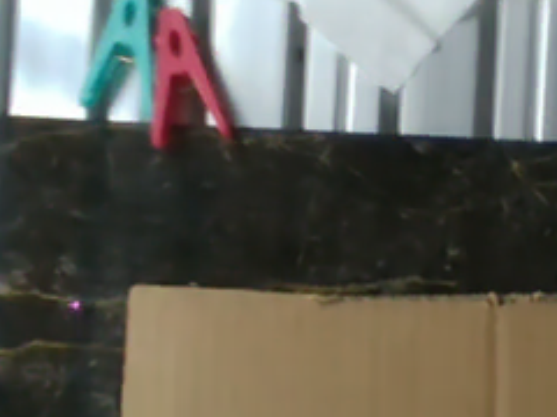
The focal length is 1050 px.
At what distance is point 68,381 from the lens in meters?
0.439

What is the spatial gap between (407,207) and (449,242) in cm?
2.3

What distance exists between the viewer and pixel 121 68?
1.481 feet

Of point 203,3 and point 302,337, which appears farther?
point 203,3

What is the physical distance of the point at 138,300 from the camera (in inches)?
17.13

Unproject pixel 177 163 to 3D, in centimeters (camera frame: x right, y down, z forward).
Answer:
(-4.1, -1.8, 44.4)

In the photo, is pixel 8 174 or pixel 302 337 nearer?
pixel 302 337

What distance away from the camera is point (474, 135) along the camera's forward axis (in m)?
0.432

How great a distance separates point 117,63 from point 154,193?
0.181 feet

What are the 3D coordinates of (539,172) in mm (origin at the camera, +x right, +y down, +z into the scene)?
(108, -15, 426)

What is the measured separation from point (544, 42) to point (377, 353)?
0.148 m

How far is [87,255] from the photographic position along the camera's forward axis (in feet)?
1.457

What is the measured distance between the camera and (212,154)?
443 millimetres

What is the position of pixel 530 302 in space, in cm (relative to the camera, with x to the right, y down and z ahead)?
(10.2, 3.8, 41.6)

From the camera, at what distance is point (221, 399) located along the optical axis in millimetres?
424

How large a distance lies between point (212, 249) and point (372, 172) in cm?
7.3

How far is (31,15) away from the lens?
459 millimetres

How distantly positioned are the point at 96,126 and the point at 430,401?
0.178 meters

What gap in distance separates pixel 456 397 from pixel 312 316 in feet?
0.220

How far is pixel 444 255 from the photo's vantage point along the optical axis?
1.398 feet
